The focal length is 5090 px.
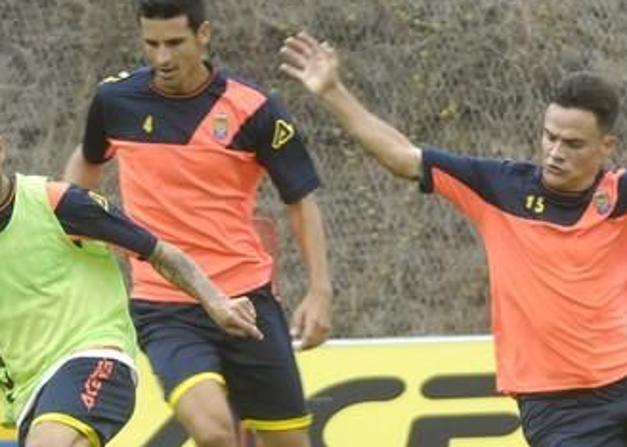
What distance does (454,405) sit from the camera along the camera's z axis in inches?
1169

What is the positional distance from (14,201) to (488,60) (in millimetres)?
19989

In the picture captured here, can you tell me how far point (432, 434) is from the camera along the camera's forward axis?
29717mm

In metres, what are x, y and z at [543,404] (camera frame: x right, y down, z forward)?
(0.76, 0.60, 16.86)

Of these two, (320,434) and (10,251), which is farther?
(320,434)

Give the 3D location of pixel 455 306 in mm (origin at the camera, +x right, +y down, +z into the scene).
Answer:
(1005, 587, 35863)

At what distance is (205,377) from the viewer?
17249 millimetres

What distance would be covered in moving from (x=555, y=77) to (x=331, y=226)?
1913 millimetres

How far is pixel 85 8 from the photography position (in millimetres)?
36254

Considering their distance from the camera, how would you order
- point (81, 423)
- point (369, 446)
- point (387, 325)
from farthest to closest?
point (387, 325) → point (369, 446) → point (81, 423)

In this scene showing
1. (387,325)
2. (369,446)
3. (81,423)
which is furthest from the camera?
(387,325)

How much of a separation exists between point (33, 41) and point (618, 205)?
65.0ft

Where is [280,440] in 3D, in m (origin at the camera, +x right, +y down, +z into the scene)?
(-0.12, 0.77, 18.01)

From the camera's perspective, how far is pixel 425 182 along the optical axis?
56.6ft

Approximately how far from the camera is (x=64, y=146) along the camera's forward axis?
36.4 meters

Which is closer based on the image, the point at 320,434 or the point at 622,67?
the point at 320,434

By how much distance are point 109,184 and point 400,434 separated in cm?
635

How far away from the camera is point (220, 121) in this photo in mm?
18150

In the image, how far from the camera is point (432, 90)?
3594 centimetres

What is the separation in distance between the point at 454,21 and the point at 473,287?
74.8 inches

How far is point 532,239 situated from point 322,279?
1311 millimetres

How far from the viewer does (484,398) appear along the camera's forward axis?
29748 mm

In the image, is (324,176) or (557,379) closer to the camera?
(557,379)
